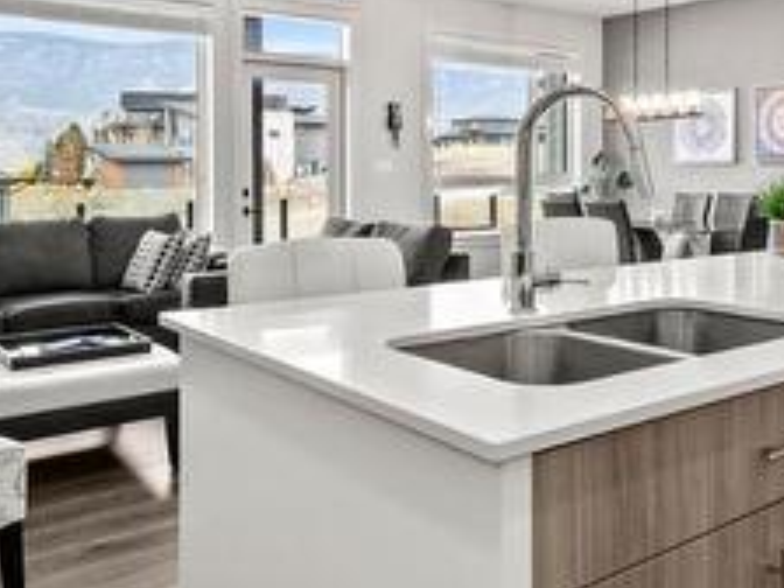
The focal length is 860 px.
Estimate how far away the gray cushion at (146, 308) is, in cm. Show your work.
Opposite edges: (118, 306), (182, 303)
Real size ≈ 36.3 cm
Apparent size = √((182 − 118)² + (306 − 303)²) = 64 px
Depth = focal length × real size / apparent size = 860 × 36.3 / 64 = 487.8 cm
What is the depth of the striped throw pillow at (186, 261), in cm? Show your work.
Opposite edges: (177, 234), (177, 289)
Real size ≈ 33.1 cm
Apparent size = 289 − 234 = 55 px
Depth = focal length × real size / apparent size = 860 × 33.1 / 55 = 517.6 cm
